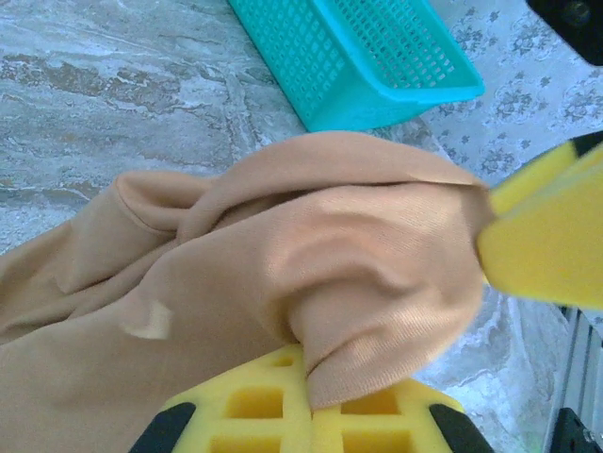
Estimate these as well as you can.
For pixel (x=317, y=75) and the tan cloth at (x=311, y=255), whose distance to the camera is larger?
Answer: pixel (x=317, y=75)
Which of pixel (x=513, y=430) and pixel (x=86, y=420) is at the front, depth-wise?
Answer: pixel (x=86, y=420)
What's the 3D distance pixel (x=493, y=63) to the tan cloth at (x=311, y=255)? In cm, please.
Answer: 58.1
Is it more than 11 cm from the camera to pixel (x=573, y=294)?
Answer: No.
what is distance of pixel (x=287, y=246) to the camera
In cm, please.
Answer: 7.5
